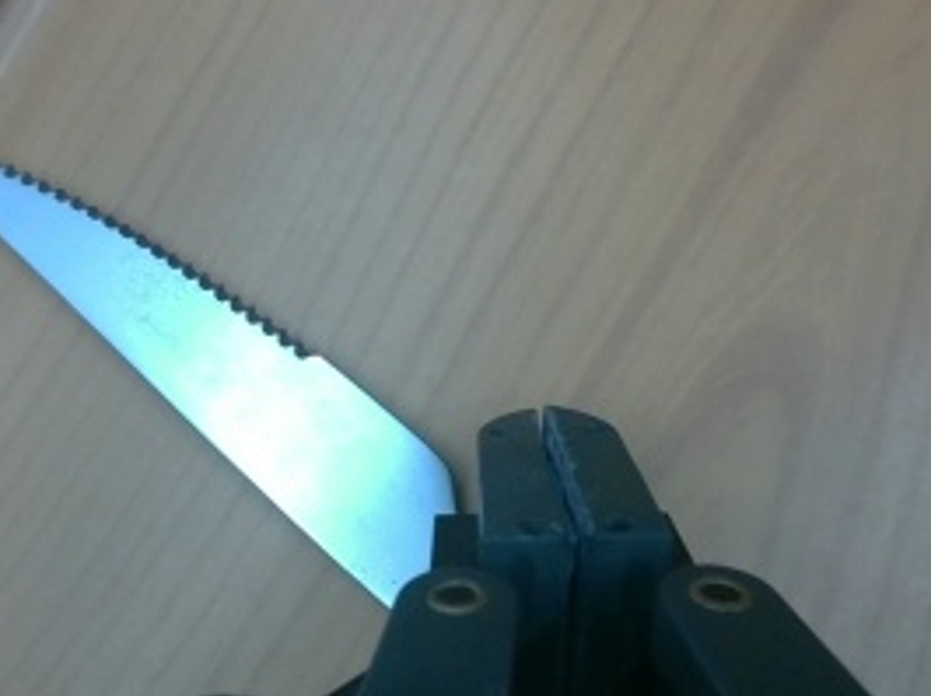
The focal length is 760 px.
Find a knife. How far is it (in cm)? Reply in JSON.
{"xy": [316, 445], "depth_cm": 9.7}
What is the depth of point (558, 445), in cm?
9.0
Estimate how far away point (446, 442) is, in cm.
10.5
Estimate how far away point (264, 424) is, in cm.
9.9
